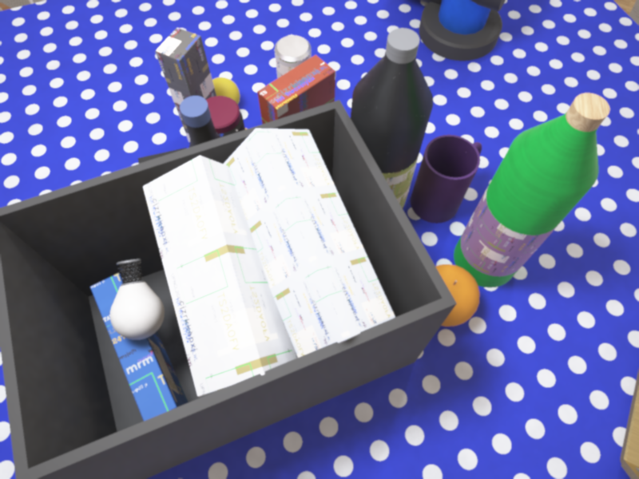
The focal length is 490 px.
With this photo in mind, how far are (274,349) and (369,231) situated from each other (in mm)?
207

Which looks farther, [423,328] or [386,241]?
[386,241]

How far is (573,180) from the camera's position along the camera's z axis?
1.522 ft

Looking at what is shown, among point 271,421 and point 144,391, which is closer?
point 144,391

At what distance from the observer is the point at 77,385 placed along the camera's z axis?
0.53m

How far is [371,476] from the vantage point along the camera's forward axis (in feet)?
1.88

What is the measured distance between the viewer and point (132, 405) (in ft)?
1.99

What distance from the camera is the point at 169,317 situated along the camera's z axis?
658 mm

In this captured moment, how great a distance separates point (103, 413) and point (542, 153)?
0.55 meters

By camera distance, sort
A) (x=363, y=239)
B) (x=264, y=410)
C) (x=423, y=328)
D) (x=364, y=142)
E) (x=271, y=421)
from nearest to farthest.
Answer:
1. (x=423, y=328)
2. (x=264, y=410)
3. (x=364, y=142)
4. (x=271, y=421)
5. (x=363, y=239)

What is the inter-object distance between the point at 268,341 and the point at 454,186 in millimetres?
341

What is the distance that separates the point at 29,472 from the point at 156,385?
0.16 m

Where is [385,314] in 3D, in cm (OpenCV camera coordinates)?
(6.1, 7.0, 45.6)

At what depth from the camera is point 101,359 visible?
0.63 meters

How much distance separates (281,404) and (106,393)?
0.788 feet

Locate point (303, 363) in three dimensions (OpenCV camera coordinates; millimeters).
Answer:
(-14, 104, 413)

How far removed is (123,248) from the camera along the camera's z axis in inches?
23.97

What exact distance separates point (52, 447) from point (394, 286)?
0.37 metres

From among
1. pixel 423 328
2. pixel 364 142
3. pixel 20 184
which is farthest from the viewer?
pixel 20 184

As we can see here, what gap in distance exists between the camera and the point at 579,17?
933 millimetres

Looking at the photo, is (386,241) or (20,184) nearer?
(386,241)

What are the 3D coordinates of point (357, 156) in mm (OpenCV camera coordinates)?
(41, -90, 527)

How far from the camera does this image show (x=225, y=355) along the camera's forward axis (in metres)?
0.42
